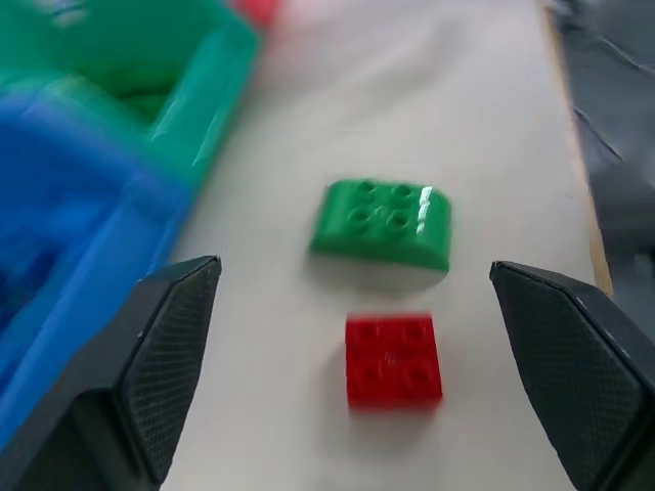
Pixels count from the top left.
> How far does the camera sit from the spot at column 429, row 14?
Around 10.5 inches.
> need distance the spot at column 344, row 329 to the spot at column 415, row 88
approx 5.9 inches
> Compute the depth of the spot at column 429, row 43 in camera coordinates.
The camera is 9.9 inches from the spot at column 429, row 43.
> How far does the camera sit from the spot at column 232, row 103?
It's roughly 8.7 inches from the lens.
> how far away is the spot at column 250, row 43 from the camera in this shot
Looks like 9.5 inches.
